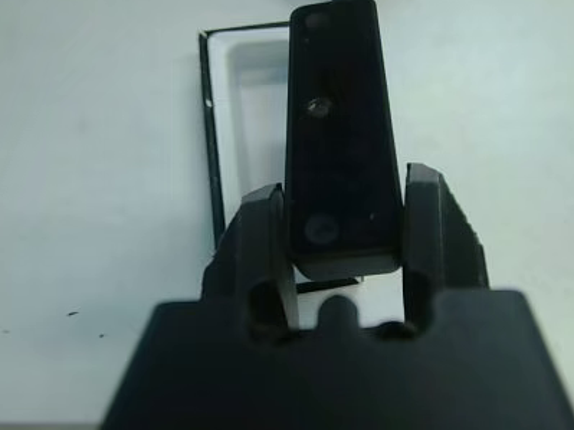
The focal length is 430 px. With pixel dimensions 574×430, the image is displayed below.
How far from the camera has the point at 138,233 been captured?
0.198 meters

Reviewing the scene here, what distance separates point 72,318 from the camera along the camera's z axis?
0.192 metres

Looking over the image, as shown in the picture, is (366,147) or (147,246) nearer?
(366,147)

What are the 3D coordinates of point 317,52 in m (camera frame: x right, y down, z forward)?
(0.010, -0.052, 0.135)

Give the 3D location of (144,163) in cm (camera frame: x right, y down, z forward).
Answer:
(-6.5, -2.4, 20.7)

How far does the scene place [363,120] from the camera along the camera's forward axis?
0.119m

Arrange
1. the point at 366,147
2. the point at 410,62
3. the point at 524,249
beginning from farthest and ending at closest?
the point at 410,62
the point at 524,249
the point at 366,147

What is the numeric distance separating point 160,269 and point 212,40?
0.103 metres

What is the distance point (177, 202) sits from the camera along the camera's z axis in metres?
0.200

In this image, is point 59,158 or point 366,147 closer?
point 366,147

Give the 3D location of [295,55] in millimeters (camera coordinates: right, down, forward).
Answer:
(3, -51, 136)

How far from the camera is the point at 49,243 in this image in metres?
0.202

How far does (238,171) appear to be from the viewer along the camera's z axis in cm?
17.9

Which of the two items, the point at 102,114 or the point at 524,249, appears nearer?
the point at 524,249

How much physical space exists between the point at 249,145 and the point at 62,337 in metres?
0.110

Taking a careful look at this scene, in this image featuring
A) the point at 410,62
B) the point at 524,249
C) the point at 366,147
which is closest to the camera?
the point at 366,147

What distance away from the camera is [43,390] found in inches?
7.28

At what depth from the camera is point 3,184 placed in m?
0.211

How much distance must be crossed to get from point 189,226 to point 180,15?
0.370ft

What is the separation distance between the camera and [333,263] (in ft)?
0.345

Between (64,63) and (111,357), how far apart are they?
143mm

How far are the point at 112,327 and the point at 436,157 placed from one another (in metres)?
0.158

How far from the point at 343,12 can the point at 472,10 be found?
114mm
